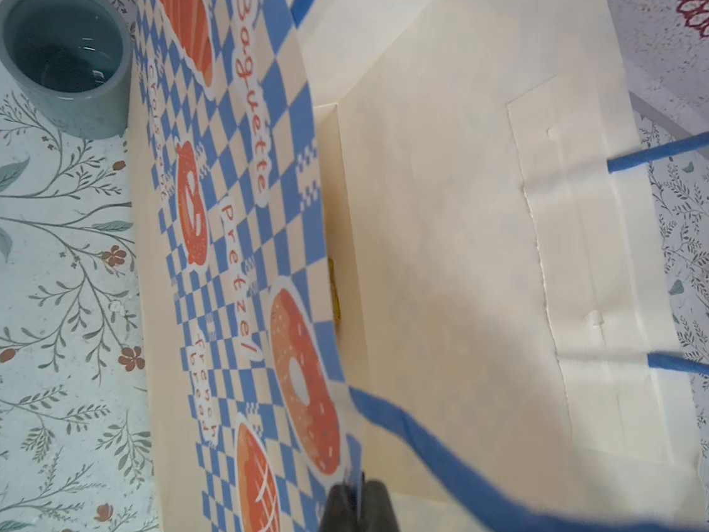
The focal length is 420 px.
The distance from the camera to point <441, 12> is 19.3 centimeters.
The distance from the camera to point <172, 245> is 18.0 centimeters.
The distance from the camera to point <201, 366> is 16.3 centimeters.
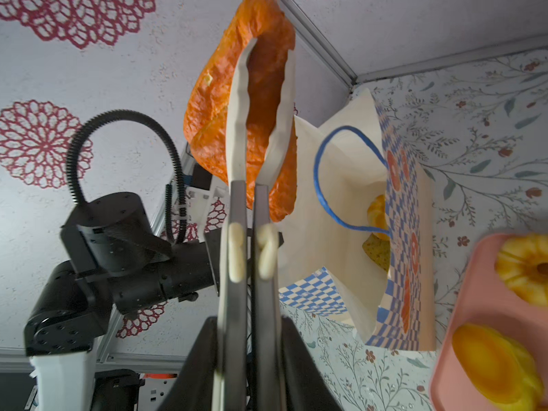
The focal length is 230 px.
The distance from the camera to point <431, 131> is 51.4 centimeters.
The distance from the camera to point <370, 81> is 69.0 centimeters.
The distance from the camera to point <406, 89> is 59.2 centimeters.
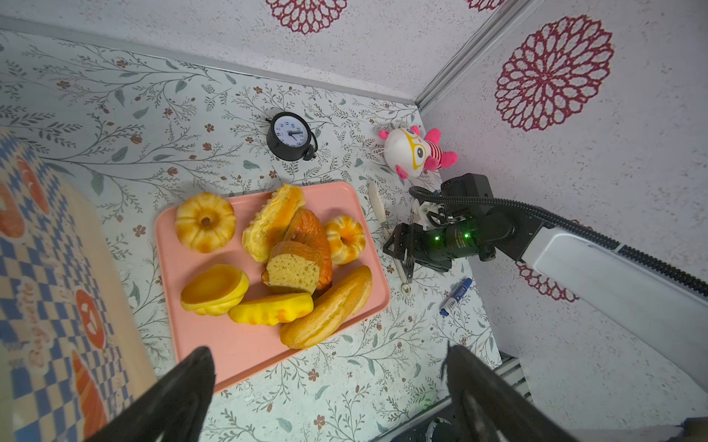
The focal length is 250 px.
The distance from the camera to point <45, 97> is 37.8 centimeters.
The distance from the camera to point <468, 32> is 62.9 centimeters.
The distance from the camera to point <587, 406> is 51.7 centimeters.
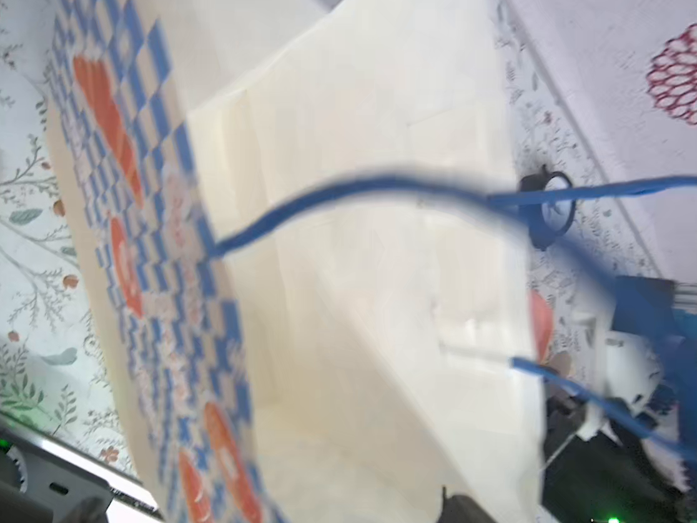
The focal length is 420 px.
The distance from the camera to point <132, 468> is 34.6 centimeters.
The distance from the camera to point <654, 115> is 73.3 centimeters.
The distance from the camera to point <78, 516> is 7.2 centimeters.
